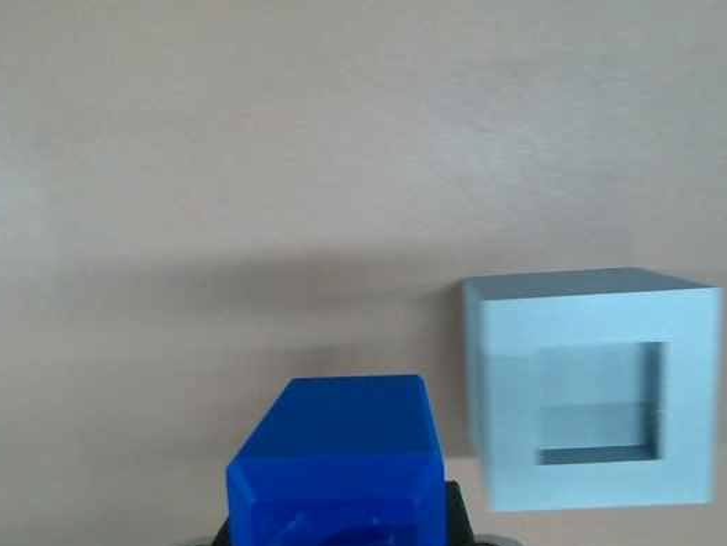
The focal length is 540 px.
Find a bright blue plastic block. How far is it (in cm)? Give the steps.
Position in the image: (336, 486)
Opposite edges: (230, 514), (444, 507)
Size in pixels = √((444 - 230)² + (514 - 507)²) = 214 px
Physical size ≈ 4.6 cm
Distance from the camera = focal length × physical size / size in pixels = 540 × 4.6 / 214 = 11.6 cm
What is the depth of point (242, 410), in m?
0.300
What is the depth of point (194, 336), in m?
0.294
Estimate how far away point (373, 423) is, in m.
0.140
